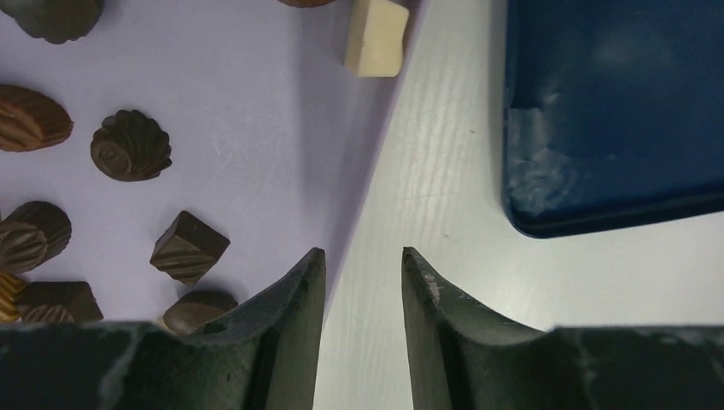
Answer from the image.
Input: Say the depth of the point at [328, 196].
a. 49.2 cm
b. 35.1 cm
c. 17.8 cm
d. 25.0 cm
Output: c
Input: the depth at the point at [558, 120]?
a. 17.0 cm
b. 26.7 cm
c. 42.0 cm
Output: a
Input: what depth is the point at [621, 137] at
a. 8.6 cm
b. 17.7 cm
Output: b
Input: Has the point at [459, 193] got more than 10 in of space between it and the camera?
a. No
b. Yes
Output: a
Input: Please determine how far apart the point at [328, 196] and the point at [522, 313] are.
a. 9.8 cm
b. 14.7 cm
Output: b
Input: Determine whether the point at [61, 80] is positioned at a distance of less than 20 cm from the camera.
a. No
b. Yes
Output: b
